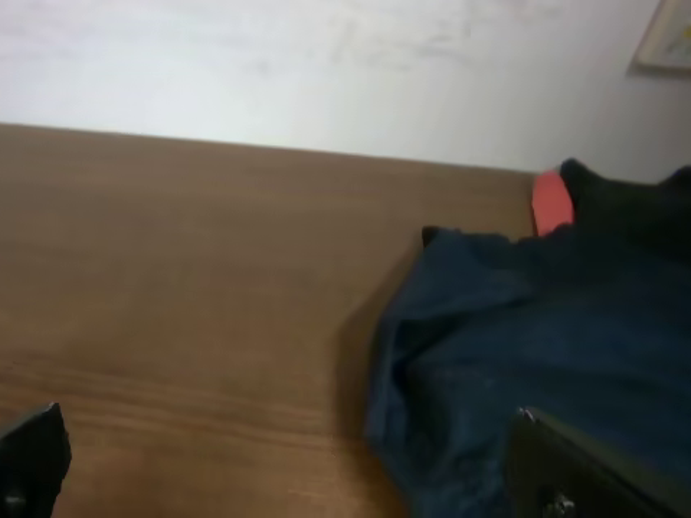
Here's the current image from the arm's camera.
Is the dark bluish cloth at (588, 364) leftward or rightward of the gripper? Right
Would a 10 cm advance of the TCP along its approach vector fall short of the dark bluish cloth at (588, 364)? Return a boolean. True
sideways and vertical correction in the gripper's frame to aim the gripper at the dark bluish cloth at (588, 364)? 19.1 cm right; 11.3 cm down
